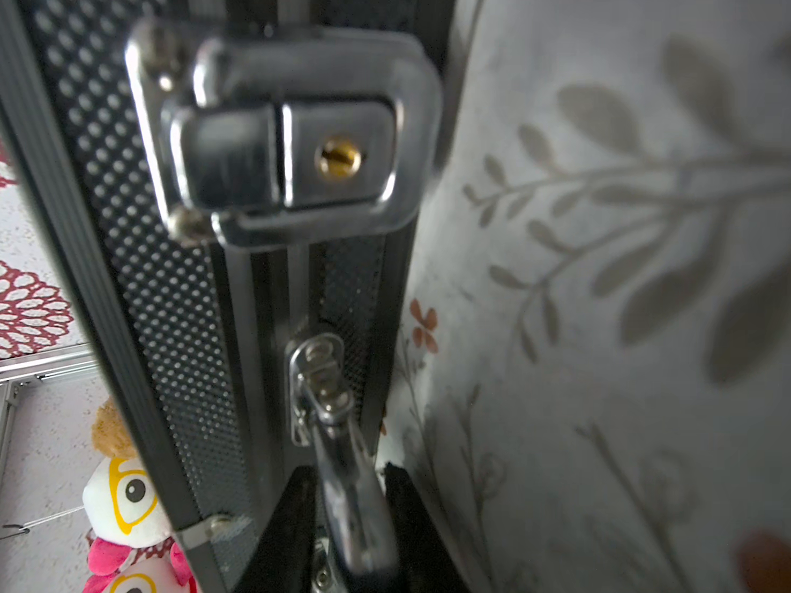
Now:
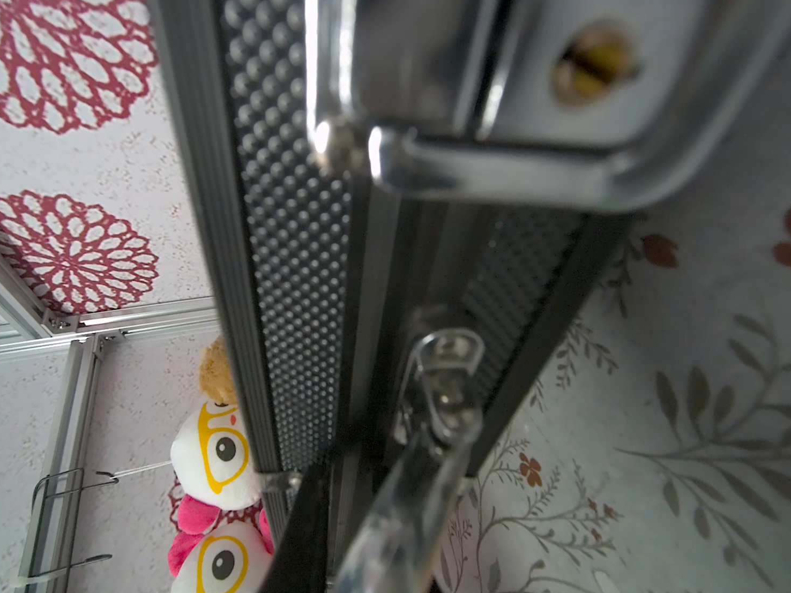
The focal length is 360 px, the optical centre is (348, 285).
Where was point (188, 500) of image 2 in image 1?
[99, 543]
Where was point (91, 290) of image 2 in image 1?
[1, 338]
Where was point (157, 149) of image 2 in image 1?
hidden
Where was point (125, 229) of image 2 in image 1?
[32, 280]
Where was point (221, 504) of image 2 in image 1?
[132, 543]
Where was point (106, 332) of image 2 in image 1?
[20, 378]
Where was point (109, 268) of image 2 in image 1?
[19, 316]
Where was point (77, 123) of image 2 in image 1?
out of view
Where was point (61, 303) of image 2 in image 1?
out of view
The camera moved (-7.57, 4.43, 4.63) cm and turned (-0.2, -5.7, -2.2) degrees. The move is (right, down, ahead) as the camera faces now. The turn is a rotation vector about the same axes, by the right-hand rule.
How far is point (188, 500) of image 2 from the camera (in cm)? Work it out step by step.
Match in image 1: (99, 543)
Lens distortion: small, but non-square pixels can throw off triangulation
Depth ≈ 37.3 cm
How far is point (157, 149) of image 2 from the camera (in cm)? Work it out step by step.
Match in image 1: hidden, so can't triangulate
Depth ≈ 38.9 cm
